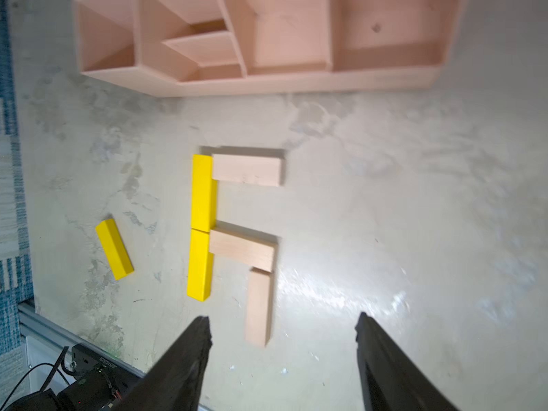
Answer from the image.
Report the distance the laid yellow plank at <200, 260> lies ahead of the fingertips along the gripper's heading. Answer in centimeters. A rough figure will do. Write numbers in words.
Eighteen centimetres
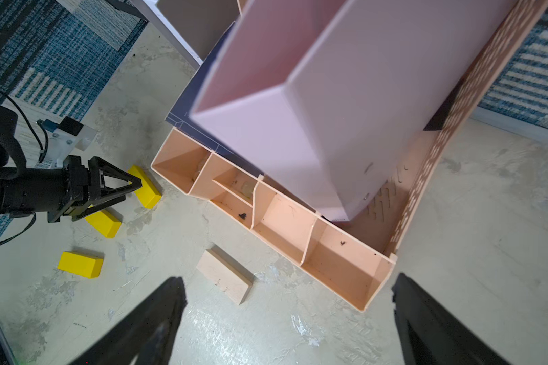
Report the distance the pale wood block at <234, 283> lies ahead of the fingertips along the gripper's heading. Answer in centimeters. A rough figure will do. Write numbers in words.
Sixteen centimetres
